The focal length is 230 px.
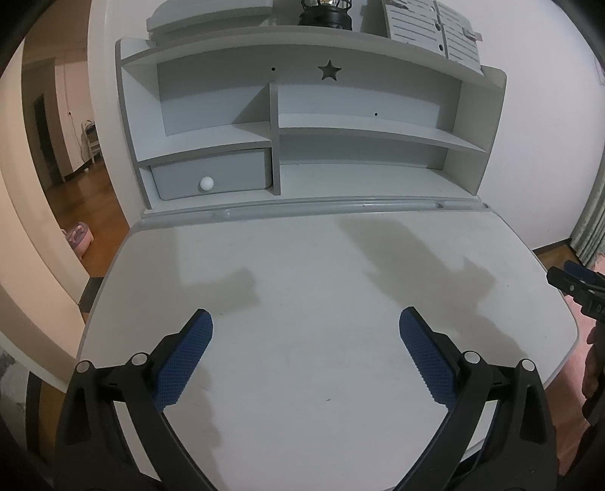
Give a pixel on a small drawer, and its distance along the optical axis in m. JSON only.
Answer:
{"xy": [211, 180], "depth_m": 0.376}

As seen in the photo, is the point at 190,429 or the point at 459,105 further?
the point at 459,105

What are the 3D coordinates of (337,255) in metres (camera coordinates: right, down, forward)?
(0.046, 0.013, 0.300)

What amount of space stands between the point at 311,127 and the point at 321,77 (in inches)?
6.88

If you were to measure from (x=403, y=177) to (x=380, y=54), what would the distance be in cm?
29.9

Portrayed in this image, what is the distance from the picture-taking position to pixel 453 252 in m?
0.311

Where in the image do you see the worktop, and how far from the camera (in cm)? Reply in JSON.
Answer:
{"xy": [303, 264], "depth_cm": 28.9}

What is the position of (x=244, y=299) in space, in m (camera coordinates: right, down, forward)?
(-0.065, 0.060, 0.246)

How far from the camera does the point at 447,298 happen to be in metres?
0.247

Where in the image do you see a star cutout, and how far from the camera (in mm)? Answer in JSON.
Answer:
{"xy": [329, 70], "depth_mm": 380}

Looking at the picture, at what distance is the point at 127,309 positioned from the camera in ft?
0.721

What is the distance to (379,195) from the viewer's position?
1.398ft

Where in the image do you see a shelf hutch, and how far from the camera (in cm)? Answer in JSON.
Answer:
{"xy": [370, 131], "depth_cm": 34.7}

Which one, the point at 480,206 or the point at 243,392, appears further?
the point at 480,206

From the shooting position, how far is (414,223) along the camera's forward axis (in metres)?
0.363

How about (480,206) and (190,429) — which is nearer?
(190,429)

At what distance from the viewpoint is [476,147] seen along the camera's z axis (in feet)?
1.294

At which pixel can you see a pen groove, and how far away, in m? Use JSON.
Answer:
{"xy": [332, 209], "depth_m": 0.382}

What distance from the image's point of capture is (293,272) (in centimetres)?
27.8

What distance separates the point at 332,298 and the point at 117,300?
0.277 m

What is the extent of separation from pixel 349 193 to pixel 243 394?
1.212 feet

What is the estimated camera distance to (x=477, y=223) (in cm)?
37.4
